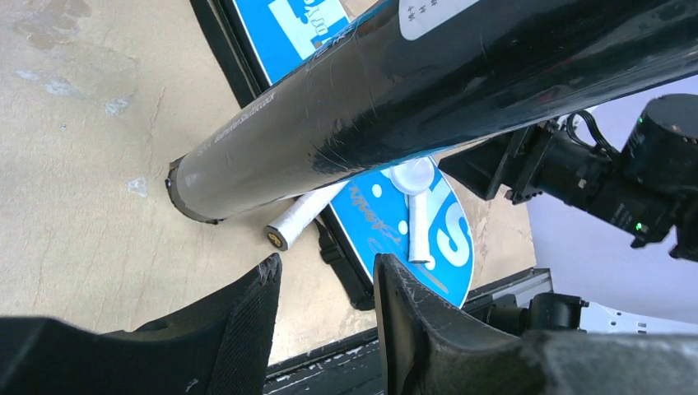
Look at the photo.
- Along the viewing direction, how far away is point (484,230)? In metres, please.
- 0.659 m.
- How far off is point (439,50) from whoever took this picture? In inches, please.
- 4.1 in.
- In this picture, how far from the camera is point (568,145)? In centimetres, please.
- 33.0 cm.
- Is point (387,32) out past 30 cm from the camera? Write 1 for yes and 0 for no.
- 0
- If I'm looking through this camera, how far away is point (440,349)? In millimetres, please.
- 60 mm.
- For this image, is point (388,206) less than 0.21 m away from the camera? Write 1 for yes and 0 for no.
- 0
